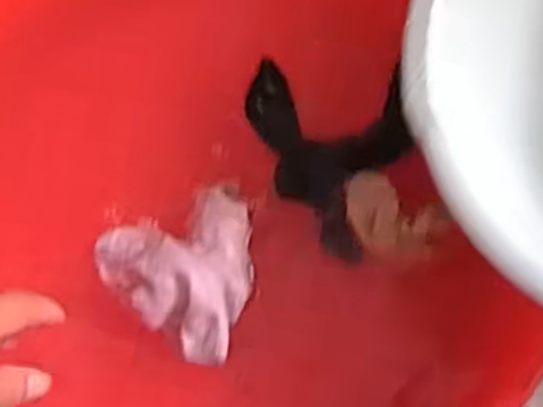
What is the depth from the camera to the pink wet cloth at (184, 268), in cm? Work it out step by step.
Opposite edges: (209, 188), (207, 366)
Physical size across the view: about 13.8 cm
Apparent size = sqrt((209 - 207)^2 + (366 - 188)^2) = 178 px
Focal length: about 850 px
Depth = focal length * physical size / apparent size = 850 * 13.8 / 178 = 65.9 cm
